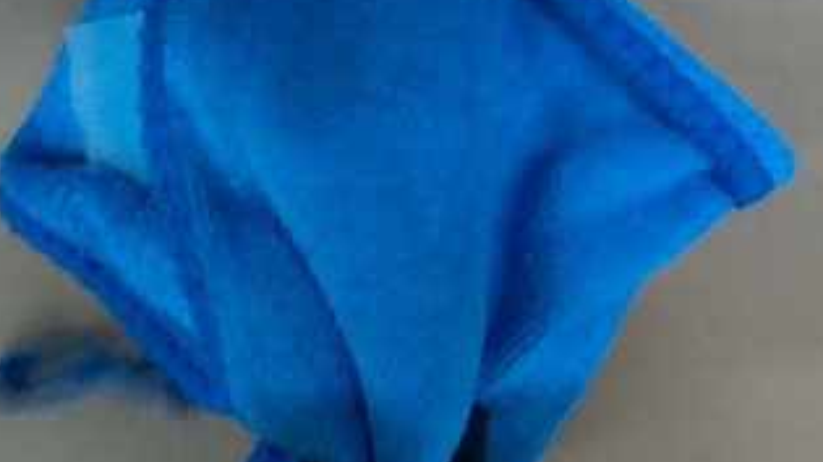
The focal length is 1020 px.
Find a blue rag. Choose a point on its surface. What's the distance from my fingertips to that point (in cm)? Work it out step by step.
Where the fingertips would meet: at (399, 458), depth ≈ 16.4 cm
Blue rag: at (359, 144), depth ≈ 14.3 cm
Ahead = object depth - fingertip depth = 14.3 - 16.4 = -2.1 cm
Right of the fingertips ≈ -0.4 cm
Down from the fingertips ≈ -5.2 cm
Straight-line distance = √(ahead² + right² + down²) = √((-2.1)² + (-0.4)² + (-5.2)²) = 5.6 cm
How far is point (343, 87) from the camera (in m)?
0.145
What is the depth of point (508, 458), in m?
0.154
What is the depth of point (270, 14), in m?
0.149
